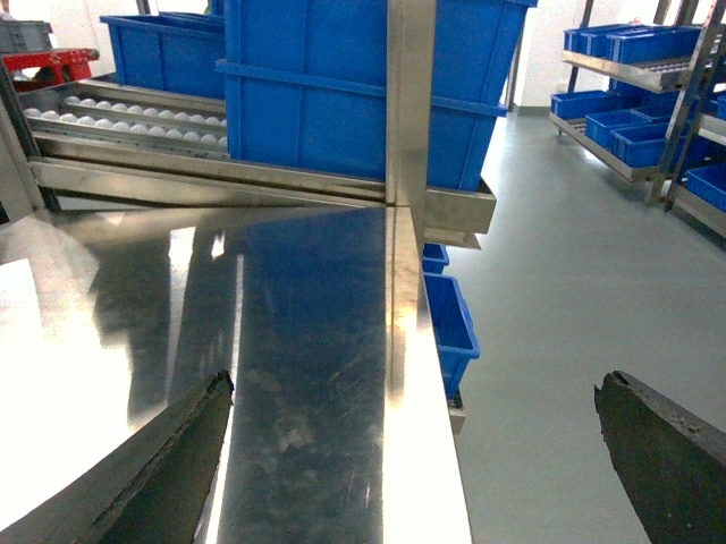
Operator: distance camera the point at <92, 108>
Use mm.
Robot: 1026
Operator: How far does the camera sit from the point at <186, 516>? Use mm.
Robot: 84
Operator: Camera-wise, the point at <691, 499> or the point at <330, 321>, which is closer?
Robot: point at <691, 499>
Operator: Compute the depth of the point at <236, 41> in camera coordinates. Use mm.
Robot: 711
